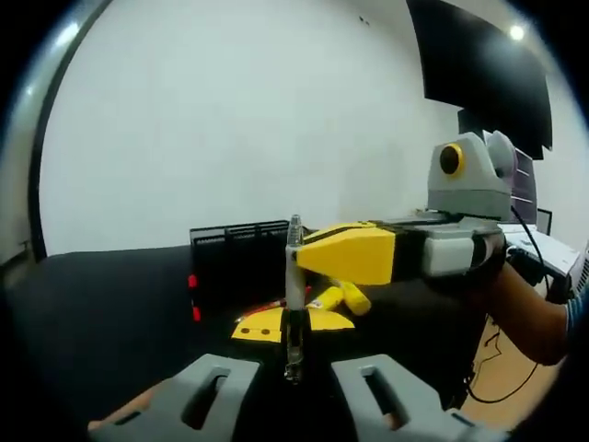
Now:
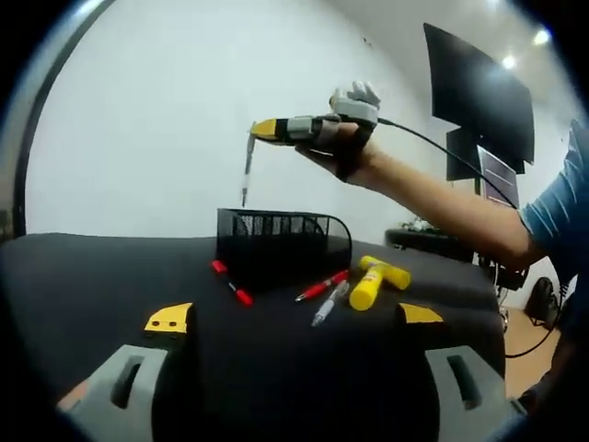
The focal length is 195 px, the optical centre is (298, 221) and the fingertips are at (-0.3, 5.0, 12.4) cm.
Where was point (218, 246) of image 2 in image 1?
[192, 263]
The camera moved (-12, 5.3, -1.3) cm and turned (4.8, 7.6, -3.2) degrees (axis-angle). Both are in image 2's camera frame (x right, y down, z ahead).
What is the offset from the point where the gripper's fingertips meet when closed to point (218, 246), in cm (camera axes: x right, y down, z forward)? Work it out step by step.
In image 1: (192, 263)
Lens distortion: too large to triangulate
Depth ≈ 32.1 cm
Right of the camera ≈ -14.1 cm
Down from the camera ≈ 4.4 cm
From the fingertips = (right, down, depth) - fingertips = (-14.1, 4.4, 32.1) - (-0.3, 5.0, 12.4) = (-13.8, -0.6, 19.7) cm
Between the fingers? no
